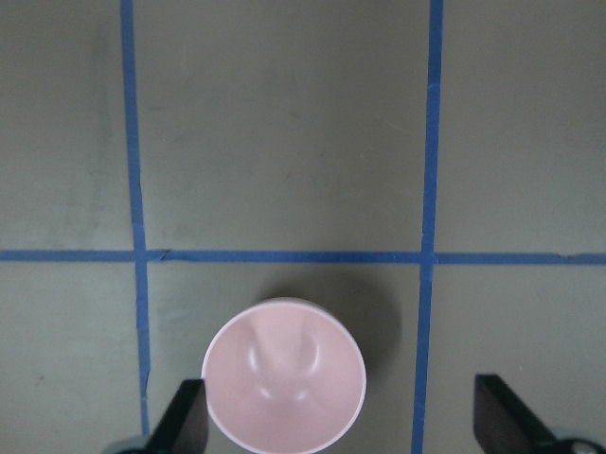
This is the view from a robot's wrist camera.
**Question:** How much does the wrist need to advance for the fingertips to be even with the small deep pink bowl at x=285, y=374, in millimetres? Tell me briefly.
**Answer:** Approximately 199 millimeters.

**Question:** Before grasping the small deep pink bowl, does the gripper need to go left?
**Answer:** yes

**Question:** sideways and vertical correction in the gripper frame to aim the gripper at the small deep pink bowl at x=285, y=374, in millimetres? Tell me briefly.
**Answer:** You'd move 30 millimeters to the left and 85 millimeters down.

